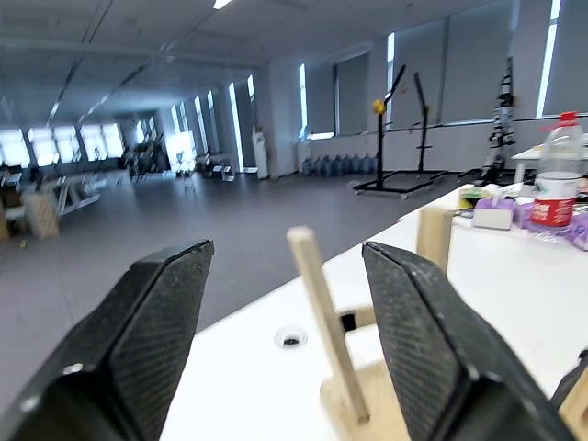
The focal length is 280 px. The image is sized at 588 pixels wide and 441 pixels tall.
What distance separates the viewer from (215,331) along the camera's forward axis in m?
0.499

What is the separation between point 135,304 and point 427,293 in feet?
0.207

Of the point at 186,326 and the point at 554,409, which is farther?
the point at 186,326

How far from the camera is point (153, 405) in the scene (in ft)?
0.201

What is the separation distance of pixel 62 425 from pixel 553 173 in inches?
36.49

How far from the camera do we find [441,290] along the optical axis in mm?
63

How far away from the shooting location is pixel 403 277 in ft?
0.225

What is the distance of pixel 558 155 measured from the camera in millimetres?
655

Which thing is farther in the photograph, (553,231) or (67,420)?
(553,231)

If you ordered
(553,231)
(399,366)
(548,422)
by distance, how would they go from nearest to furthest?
(548,422) → (399,366) → (553,231)

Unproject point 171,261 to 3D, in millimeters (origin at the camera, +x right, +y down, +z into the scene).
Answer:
(-32, 7, 73)

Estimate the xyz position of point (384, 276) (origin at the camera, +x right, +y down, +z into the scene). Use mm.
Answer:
(26, 12, 81)

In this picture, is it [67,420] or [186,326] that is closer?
[67,420]

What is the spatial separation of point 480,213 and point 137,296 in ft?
3.161

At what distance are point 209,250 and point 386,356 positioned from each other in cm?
6.7

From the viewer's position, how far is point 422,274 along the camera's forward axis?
0.067m

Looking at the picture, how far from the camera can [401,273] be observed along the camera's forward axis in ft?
0.230

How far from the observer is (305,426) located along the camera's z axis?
1.047ft

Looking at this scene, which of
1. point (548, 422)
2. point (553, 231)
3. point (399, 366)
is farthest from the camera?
point (553, 231)

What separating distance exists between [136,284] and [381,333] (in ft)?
0.226

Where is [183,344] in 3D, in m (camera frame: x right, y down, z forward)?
(-0.030, 0.030, 0.076)

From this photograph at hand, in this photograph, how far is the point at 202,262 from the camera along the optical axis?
0.093 metres
